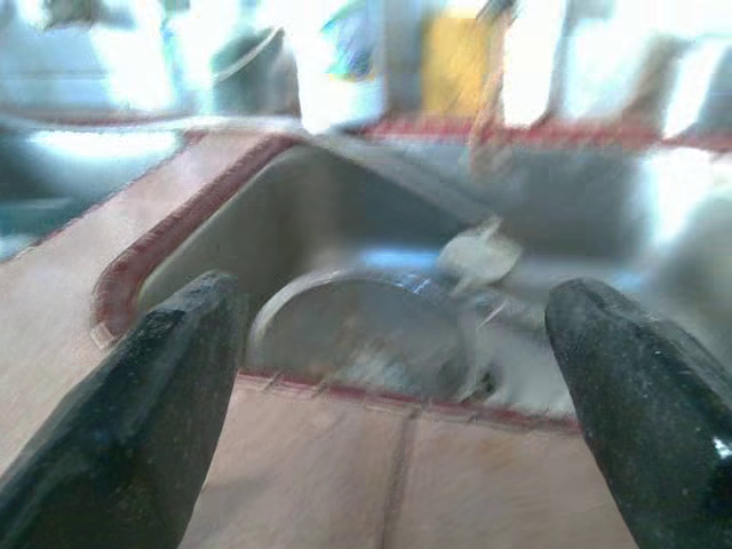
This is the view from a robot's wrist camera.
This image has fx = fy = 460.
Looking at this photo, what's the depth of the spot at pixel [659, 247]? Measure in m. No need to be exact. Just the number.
0.40
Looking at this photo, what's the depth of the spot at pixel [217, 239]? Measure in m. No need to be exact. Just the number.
0.33
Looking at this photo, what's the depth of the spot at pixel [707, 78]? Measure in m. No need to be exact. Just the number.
0.36
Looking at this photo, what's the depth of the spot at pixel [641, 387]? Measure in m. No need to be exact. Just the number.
0.07
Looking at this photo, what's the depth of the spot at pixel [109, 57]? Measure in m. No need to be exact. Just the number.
0.55
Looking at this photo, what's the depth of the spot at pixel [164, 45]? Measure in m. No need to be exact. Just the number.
0.46
